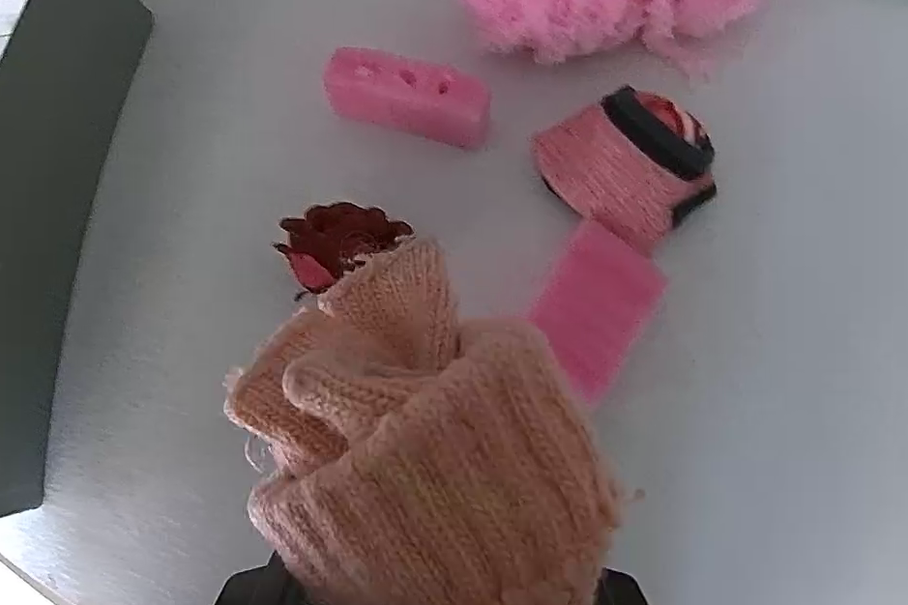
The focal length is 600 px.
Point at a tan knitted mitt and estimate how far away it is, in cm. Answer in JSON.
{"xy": [441, 492], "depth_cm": 7.2}
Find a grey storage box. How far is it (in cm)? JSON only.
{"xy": [33, 13], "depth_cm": 16.5}
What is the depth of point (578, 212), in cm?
22.6
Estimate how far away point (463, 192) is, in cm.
24.4
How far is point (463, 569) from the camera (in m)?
0.071
